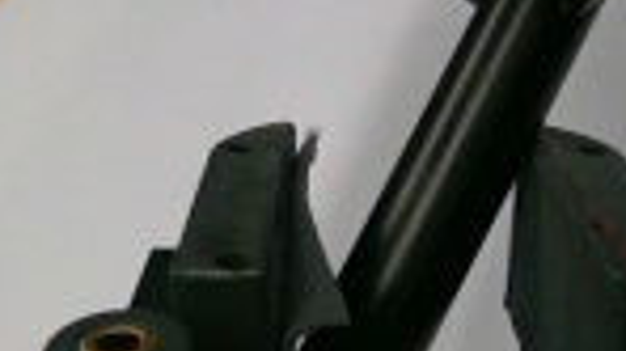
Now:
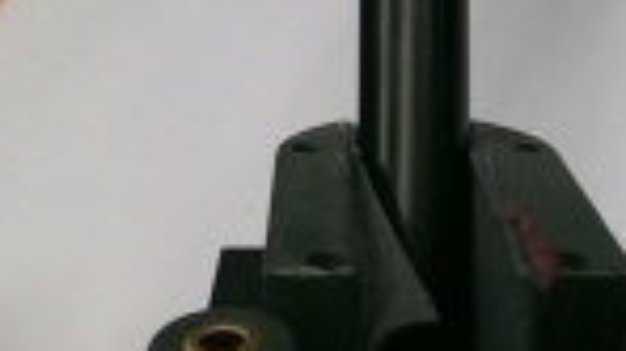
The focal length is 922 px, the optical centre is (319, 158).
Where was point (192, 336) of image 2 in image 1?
on the gripper
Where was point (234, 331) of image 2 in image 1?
on the gripper
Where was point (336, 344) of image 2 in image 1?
on the gripper
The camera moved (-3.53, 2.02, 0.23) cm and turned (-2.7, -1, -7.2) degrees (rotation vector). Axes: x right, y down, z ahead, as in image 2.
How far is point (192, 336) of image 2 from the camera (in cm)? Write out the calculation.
In image 1: it moves with the camera, so can't triangulate
Depth by eye ≈ 7.2 cm
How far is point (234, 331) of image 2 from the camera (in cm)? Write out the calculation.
In image 1: it moves with the camera, so can't triangulate
Depth by eye ≈ 7.2 cm
